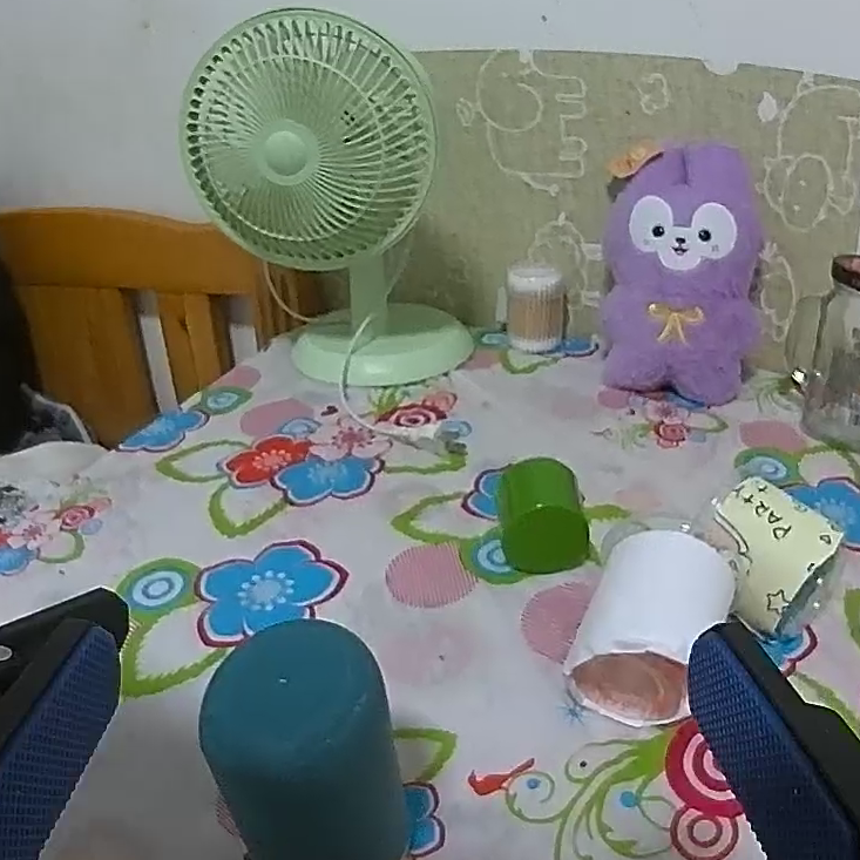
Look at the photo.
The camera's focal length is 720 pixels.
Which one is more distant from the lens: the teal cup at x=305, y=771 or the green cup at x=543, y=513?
green cup

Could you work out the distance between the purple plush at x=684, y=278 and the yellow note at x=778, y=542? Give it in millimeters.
289

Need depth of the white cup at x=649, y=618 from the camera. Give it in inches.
11.0

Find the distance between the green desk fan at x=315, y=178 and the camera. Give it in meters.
0.520

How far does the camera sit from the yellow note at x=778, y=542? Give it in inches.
12.5

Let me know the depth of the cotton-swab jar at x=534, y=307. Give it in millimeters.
670

